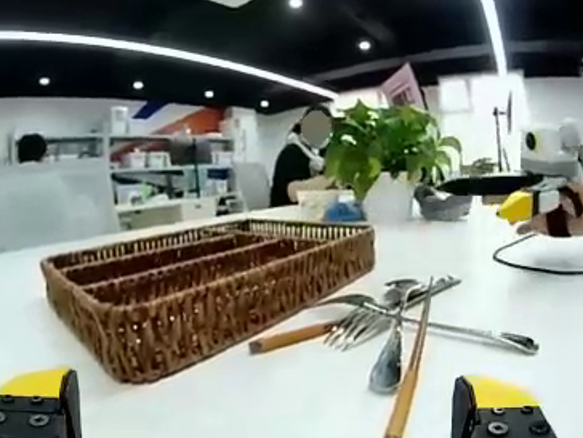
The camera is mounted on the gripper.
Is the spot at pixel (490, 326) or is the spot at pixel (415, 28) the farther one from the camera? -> the spot at pixel (415, 28)
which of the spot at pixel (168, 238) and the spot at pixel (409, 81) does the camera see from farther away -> the spot at pixel (409, 81)
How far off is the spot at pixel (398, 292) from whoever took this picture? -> 0.30 m
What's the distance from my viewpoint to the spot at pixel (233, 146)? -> 5.61 m
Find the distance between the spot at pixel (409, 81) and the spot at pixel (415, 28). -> 2.14 m
